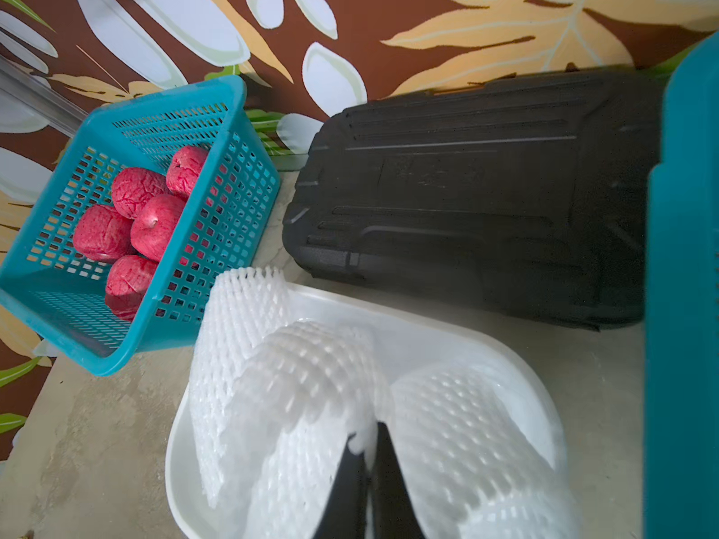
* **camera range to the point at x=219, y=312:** 19.4 centimetres
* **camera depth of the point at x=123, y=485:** 32.6 centimetres
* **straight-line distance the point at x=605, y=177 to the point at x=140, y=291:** 40.9 centimetres
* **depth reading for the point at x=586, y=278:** 14.4 centimetres
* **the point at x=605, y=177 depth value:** 15.4 centimetres
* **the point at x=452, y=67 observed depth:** 23.2 centimetres
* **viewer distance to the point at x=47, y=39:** 35.2 centimetres
